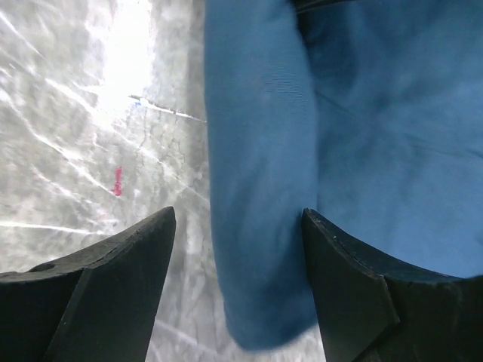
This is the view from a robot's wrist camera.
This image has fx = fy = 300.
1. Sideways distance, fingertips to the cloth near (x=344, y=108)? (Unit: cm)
7 right
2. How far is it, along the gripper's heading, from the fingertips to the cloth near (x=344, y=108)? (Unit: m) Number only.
0.07
